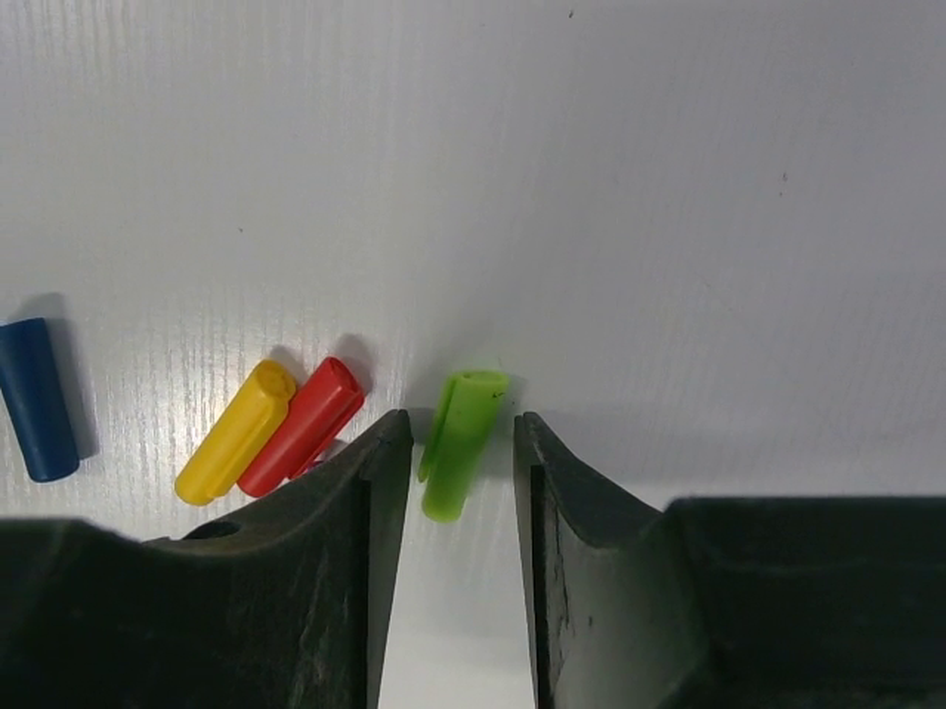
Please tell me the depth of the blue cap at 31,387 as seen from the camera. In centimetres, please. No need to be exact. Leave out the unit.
14
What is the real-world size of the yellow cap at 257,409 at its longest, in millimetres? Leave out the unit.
43
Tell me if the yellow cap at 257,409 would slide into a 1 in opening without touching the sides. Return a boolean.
true
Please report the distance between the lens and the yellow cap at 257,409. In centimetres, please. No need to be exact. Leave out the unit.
14
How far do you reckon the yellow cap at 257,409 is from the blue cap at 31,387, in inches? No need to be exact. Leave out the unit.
2
